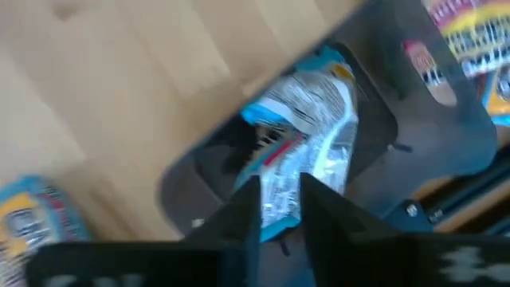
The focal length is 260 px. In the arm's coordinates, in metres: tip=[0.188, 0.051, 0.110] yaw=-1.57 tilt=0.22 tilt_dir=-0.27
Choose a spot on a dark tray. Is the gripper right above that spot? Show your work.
Dark tray: at (431, 136)
Spot straight below the gripper: (258, 143)
Offset right in the picture ≈ 0.170 m
Offset up in the picture ≈ 0.004 m
Picture right, in the arm's axes = (cos(yaw), sin(yaw)) = (cos(-1.57), sin(-1.57)) = (0.001, -1.000)
Picture up, in the arm's axes = (-sin(yaw), cos(yaw)) = (1.000, 0.001)
Move = offset right * picture right + offset up * picture up = 0.170 * (0.001, -1.000) + 0.004 * (1.000, 0.001) = (0.004, -0.170) m
Goal = tip + move = (0.188, 0.051) + (0.004, -0.170) = (0.192, -0.119) m
Distance to move = sqrt(0.004^2 + (-0.170)^2) = 0.170 m
Lined up (within 0.02 m)? 0.170 >= 0.02, so no
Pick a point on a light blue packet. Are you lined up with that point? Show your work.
Light blue packet: at (307, 143)
Spot straight below the gripper: (258, 143)
Offset right in the picture ≈ 0.024 m
Offset up in the picture ≈ 0.011 m
Picture right, in the arm's axes = (cos(yaw), sin(yaw)) = (cos(-1.57), sin(-1.57)) = (0.001, -1.000)
Picture up, in the arm's axes = (-sin(yaw), cos(yaw)) = (1.000, 0.001)
Move = offset right * picture right + offset up * picture up = 0.024 * (0.001, -1.000) + 0.011 * (1.000, 0.001) = (0.011, -0.024) m
Goal = tip + move = (0.188, 0.051) + (0.011, -0.024) = (0.199, 0.027) m
Distance to move = sqrt(0.011^2 + (-0.024)^2) = 0.026 m
Lined up (within 0.02 m)? 0.026 >= 0.02, so no
